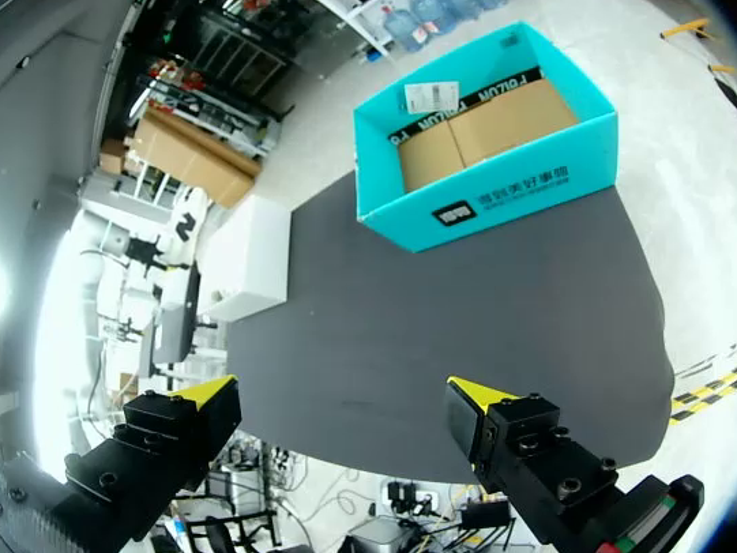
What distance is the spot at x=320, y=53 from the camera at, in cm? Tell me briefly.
Seen from the camera, the spot at x=320, y=53 lies at a depth of 281.4 centimetres.
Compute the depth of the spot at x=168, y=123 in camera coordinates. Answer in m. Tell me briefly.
The camera is separated from the spot at x=168, y=123 by 2.412 metres.
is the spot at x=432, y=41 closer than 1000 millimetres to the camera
no
